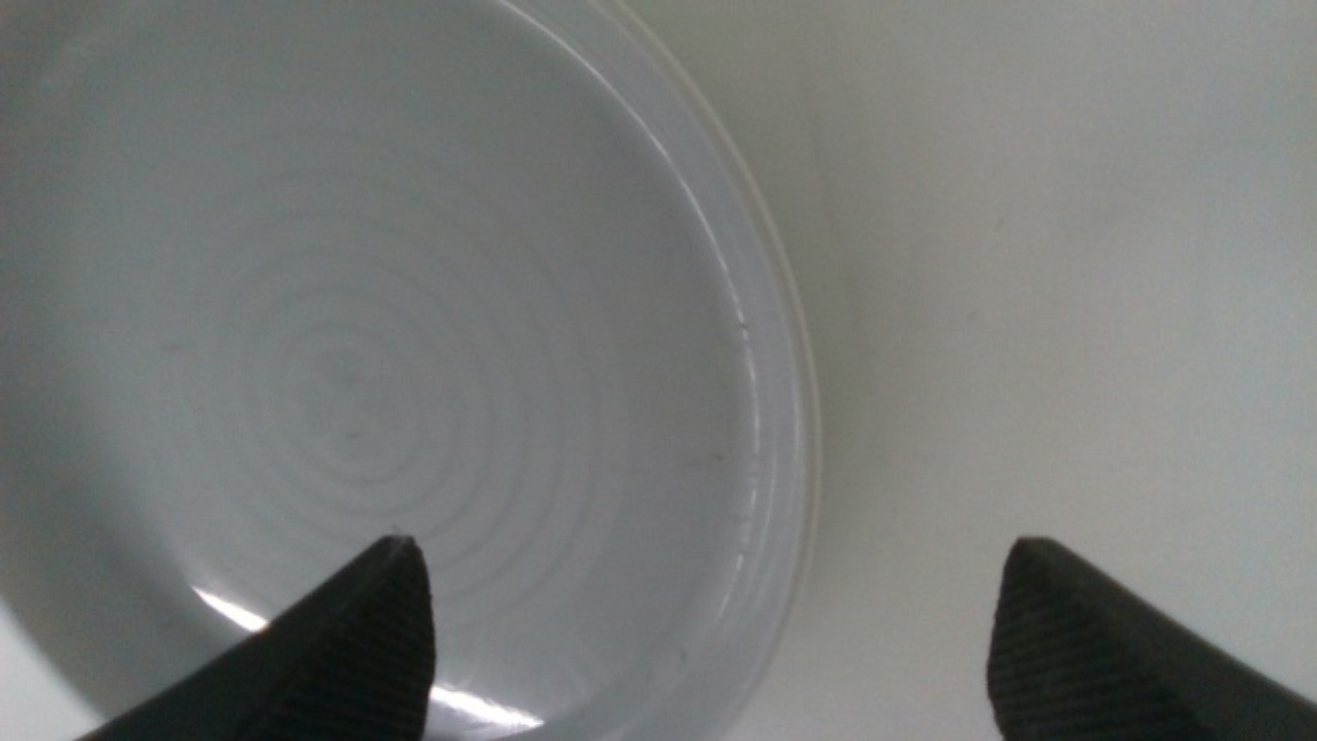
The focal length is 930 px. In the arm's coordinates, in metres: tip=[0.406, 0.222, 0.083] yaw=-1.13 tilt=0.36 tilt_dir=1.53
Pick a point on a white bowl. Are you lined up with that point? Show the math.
White bowl: at (400, 299)
Going straight down, the gripper lands at: (810, 461)
Error right in the picture ≈ -0.085 m
Error up in the picture ≈ 0.030 m
Picture right, in the arm's axes = (cos(yaw), sin(yaw)) = (cos(-1.13), sin(-1.13)) = (0.427, -0.904)
Picture up, in the arm's axes = (-sin(yaw), cos(yaw)) = (0.904, 0.427)
Move = error right × picture right + error up × picture up = -0.085 × (0.427, -0.904) + 0.030 × (0.904, 0.427) = (-0.009, 0.090) m
Goal = tip + move = (0.406, 0.222) + (-0.009, 0.090) = (0.397, 0.312) m
Length of the move = √((-0.009)² + 0.090²) = 0.090 m
Lined up (within 0.02 m)? 0.090 ≥ 0.02, so no
